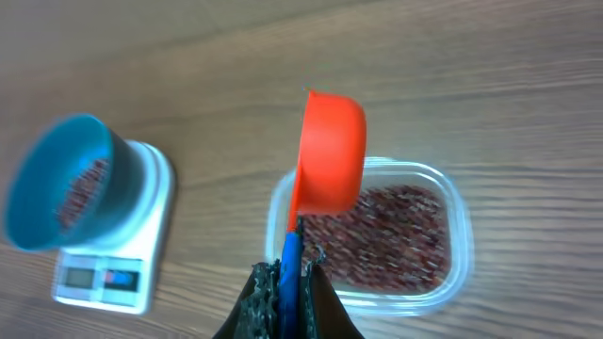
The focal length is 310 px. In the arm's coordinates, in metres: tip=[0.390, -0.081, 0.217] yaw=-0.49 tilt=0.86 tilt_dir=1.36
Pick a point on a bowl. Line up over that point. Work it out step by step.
Bowl: pixel (388, 172)
Going straight down, the gripper lands at: (298, 280)
Gap right in the image ≈ 0.029 m
Gap up in the image ≈ 0.092 m
Image right, in the arm's axes = (cos(yaw), sin(yaw)) = (cos(-0.49), sin(-0.49)) = (0.882, -0.471)
Image up, in the arm's axes = (-sin(yaw), cos(yaw)) = (0.471, 0.882)
Move = gap right × image right + gap up × image up = 0.029 × (0.882, -0.471) + 0.092 × (0.471, 0.882) = (0.069, 0.067) m
Target = tip + move = (0.390, -0.081) + (0.069, 0.067) = (0.459, -0.014) m
Length of the move = √(0.069² + 0.067²) = 0.096 m
Already lined up (within 0.02 m)? 0.096 ≥ 0.02, so no
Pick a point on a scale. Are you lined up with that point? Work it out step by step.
Scale: pixel (105, 269)
Going straight down, the gripper lands at: (298, 280)
Gap right in the image ≈ -0.326 m
Gap up in the image ≈ 0.019 m
Image right, in the arm's axes = (cos(yaw), sin(yaw)) = (cos(-0.49), sin(-0.49)) = (0.882, -0.471)
Image up, in the arm's axes = (-sin(yaw), cos(yaw)) = (0.471, 0.882)
Move = gap right × image right + gap up × image up = -0.326 × (0.882, -0.471) + 0.019 × (0.471, 0.882) = (-0.279, 0.170) m
Target = tip + move = (0.390, -0.081) + (-0.279, 0.170) = (0.111, 0.089) m
Length of the move = √((-0.279)² + 0.170²) = 0.327 m
Lined up (within 0.02 m)? 0.327 ≥ 0.02, so no
